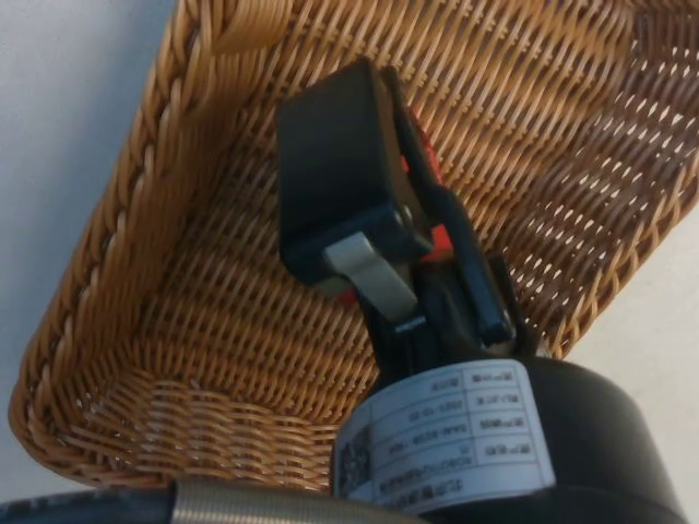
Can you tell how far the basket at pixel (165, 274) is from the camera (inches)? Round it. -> ~12 in
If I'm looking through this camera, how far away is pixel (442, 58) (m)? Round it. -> ~0.26 m
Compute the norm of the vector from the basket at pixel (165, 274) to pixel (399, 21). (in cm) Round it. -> ~15 cm
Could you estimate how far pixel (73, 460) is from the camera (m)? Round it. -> ~0.28 m
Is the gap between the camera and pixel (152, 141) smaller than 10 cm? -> no
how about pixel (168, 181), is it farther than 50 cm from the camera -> no
